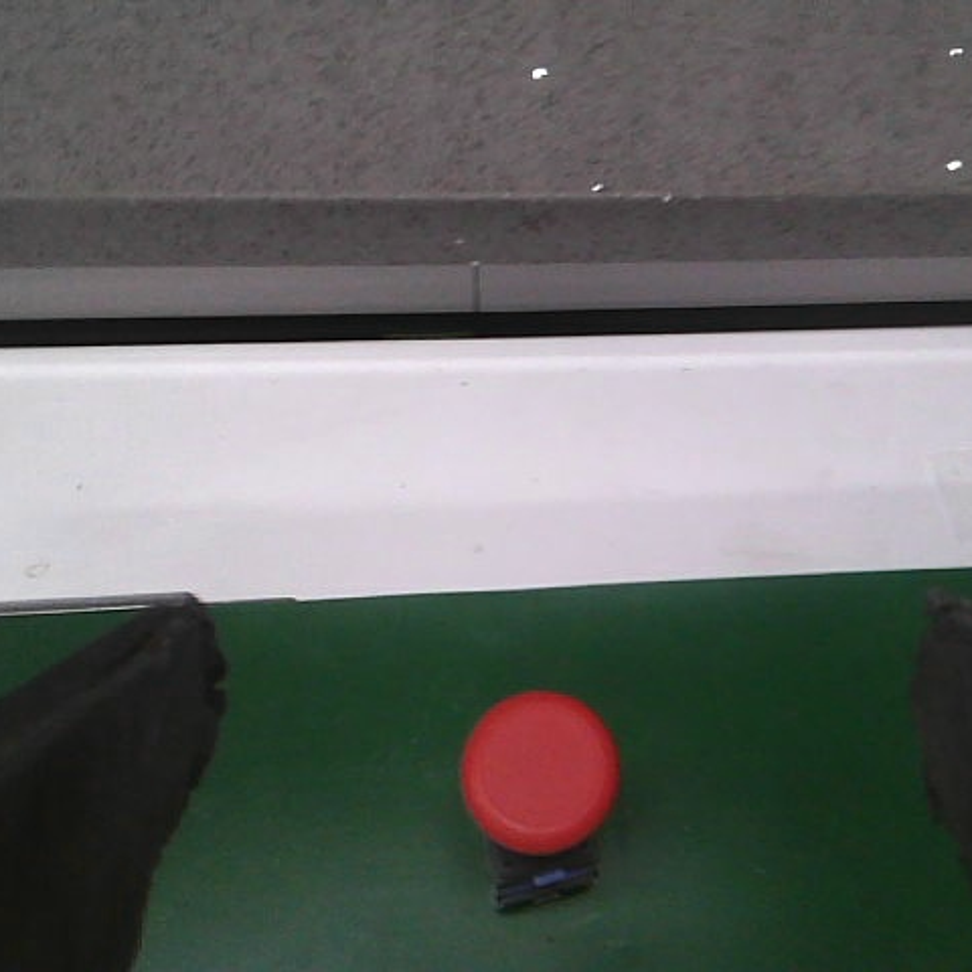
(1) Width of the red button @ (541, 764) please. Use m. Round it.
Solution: 0.04
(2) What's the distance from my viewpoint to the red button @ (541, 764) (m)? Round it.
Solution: 0.25
